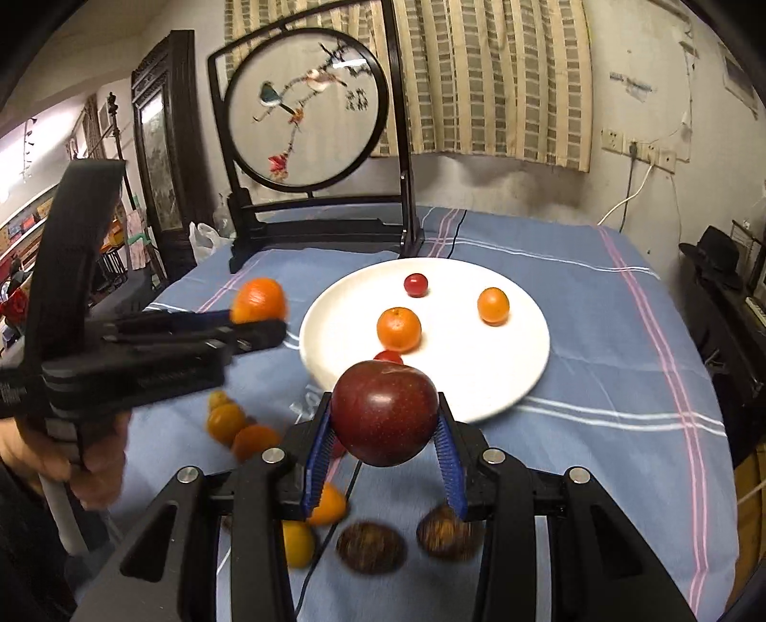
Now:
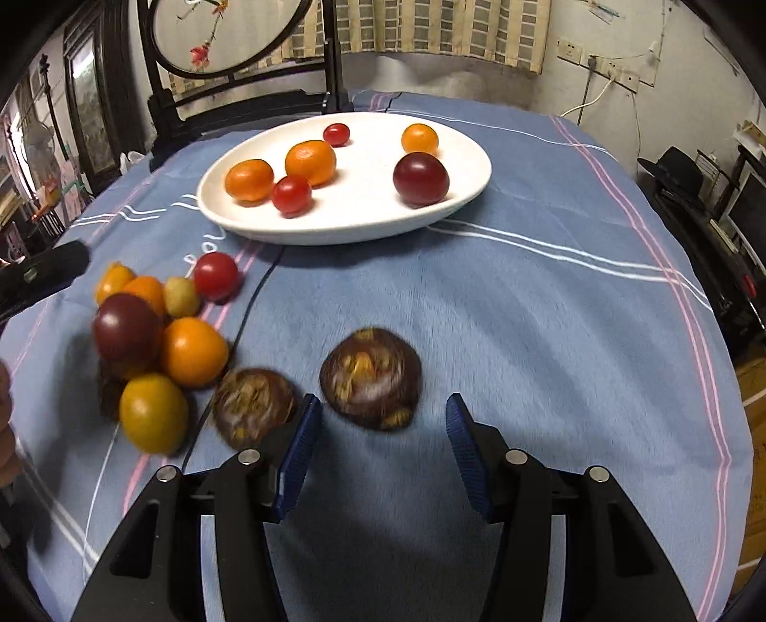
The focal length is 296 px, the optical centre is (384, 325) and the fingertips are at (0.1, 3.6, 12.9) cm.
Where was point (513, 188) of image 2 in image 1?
[565, 344]
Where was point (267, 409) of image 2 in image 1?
[380, 549]
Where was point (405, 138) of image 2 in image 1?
[480, 303]
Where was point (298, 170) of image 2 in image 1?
[390, 338]
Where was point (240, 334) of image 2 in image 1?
[351, 489]
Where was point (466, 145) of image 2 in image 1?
[529, 308]
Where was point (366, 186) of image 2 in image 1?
[447, 352]
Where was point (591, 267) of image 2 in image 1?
[618, 426]
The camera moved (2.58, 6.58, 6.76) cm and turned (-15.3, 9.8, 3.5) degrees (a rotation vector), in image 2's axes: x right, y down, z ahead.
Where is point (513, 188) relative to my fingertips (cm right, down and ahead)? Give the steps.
Same point in image 1: (565, 344)
Lens distortion: too large to triangulate
Depth: about 24.5 cm
Right of the camera: about 12.5 cm
Down from the camera: about -13.4 cm
Offset = (right, down, depth) - fingertips = (12.5, -13.4, 24.5) - (0.1, 3.6, 12.9) = (12.4, -17.0, 11.6) cm
Would closing now pinch that exact spot? no
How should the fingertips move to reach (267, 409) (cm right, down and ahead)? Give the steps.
Same point in image 1: (380, 549)
Lens distortion: too large to triangulate
Depth: about 10.9 cm
Right of the camera: about -4.7 cm
Down from the camera: about 3.4 cm
Offset = (right, down, depth) - fingertips = (-4.7, 3.4, 10.9) - (0.1, 3.6, 12.9) = (-4.8, -0.2, -2.0) cm
Would closing now pinch that exact spot? maybe
